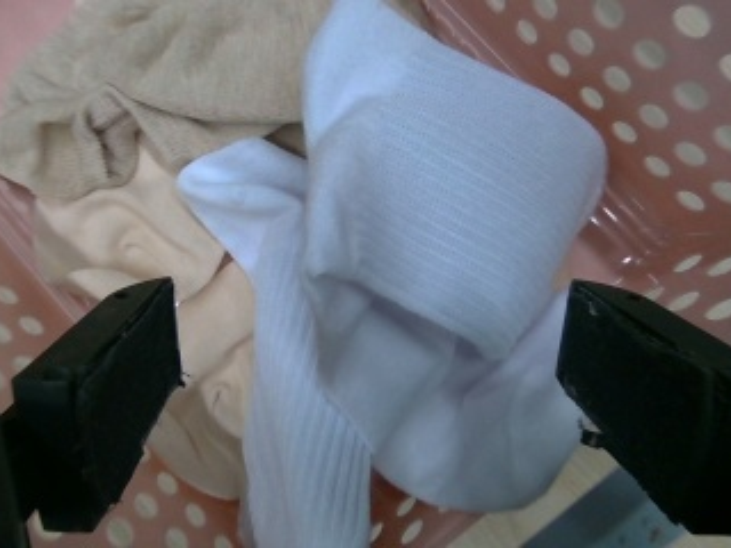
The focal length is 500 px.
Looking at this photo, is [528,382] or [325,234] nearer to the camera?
[325,234]

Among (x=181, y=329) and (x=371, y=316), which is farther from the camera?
(x=181, y=329)

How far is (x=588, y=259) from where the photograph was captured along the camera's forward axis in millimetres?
186

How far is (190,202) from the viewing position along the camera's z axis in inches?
6.63

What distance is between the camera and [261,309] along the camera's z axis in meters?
0.15

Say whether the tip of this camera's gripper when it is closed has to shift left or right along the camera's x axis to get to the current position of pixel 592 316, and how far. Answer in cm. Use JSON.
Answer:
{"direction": "right", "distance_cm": 4.0}

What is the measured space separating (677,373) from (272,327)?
10.6 cm

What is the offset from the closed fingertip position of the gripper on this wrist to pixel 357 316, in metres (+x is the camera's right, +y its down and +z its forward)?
(-0.002, 0.003, 0.027)

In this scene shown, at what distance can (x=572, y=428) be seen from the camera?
13.9 cm

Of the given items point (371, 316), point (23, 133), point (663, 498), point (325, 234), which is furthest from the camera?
point (23, 133)

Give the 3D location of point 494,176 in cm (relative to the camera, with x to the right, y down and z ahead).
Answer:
(3.3, -2.5, 13.2)

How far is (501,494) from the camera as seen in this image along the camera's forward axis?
0.463ft

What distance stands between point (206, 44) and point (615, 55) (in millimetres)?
124

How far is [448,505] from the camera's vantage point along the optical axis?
0.15 metres

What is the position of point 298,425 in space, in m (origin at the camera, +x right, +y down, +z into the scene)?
(-0.019, 0.043, 0.140)

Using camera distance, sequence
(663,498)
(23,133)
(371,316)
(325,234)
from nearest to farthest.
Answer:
(663,498), (325,234), (371,316), (23,133)

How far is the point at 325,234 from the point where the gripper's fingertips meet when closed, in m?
0.02

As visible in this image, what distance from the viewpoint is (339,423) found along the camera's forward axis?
138 millimetres

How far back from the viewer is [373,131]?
12.7 cm

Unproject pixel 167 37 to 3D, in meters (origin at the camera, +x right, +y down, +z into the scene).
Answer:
(-0.066, -0.079, 0.160)

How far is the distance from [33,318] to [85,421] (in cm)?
13.8

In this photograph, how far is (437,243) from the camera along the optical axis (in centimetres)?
12.9

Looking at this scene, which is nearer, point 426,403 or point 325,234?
point 325,234

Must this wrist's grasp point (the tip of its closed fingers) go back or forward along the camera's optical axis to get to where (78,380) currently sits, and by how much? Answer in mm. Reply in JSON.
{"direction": "back", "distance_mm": 51}

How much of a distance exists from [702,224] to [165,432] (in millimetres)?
194

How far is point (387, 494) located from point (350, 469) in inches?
1.85

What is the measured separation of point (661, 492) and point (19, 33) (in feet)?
0.81
